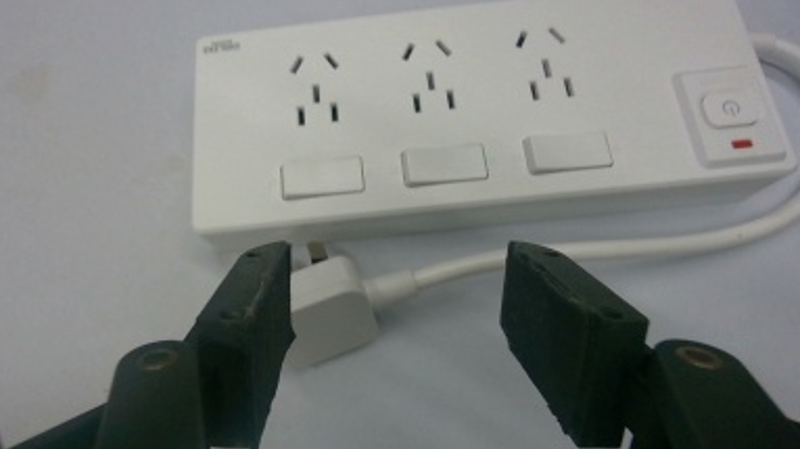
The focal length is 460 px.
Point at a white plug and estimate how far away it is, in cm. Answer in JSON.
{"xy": [333, 305], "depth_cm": 14.4}
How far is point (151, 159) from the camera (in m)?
0.200
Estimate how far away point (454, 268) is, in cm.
15.6
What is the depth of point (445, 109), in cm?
16.8
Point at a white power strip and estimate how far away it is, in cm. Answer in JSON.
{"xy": [479, 113], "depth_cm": 16.7}
